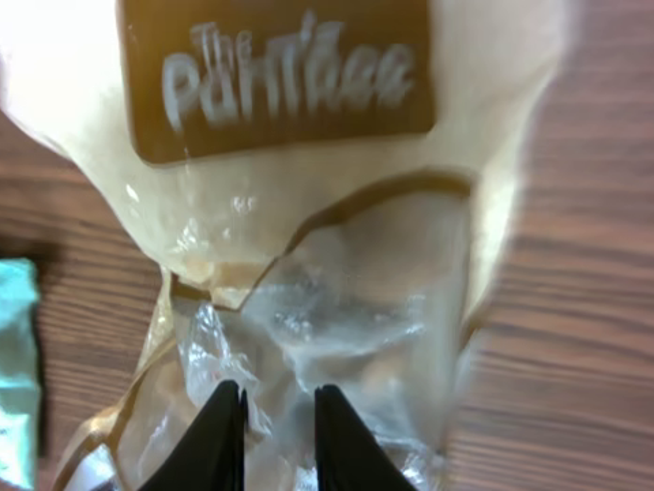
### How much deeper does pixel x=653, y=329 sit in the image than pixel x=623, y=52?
roughly 0.9in

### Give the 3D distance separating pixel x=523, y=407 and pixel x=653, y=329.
roughly 1.9in

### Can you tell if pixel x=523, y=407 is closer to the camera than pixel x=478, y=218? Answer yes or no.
no

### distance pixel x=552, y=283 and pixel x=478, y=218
roughly 1.3in

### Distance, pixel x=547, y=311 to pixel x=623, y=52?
roughly 3.0in

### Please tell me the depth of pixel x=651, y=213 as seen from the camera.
roughly 5.3in

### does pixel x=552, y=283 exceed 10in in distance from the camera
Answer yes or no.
no

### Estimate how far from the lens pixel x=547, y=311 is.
roughly 5.8in

